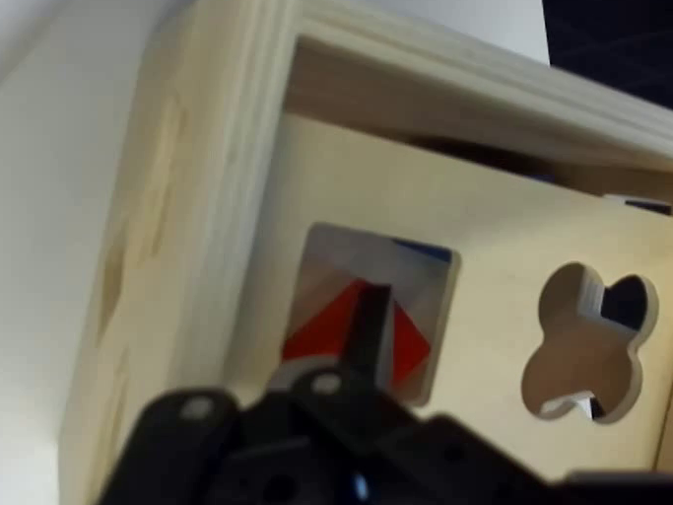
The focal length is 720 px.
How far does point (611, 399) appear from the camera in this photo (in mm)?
184

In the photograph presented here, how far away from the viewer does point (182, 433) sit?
107 millimetres

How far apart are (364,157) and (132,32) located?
140 mm

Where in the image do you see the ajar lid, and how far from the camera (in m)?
[489, 300], 0.164 m

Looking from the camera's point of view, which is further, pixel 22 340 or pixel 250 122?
pixel 22 340

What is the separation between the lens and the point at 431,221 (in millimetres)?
156

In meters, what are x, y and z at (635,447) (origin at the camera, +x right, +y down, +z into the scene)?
(0.079, 0.052, 0.184)

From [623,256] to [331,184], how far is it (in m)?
0.080

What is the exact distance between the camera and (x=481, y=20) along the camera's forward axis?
0.971 feet

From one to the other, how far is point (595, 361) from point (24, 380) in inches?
7.31

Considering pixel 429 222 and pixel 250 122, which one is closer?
pixel 250 122

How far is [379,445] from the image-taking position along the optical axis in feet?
0.311

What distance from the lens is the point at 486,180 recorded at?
15.9 centimetres

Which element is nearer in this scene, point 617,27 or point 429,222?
point 429,222

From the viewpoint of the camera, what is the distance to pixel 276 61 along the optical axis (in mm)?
131

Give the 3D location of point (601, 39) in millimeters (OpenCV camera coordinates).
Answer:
(461, -372, 1202)

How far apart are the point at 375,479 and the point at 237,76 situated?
0.073 metres

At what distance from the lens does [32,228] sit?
254mm
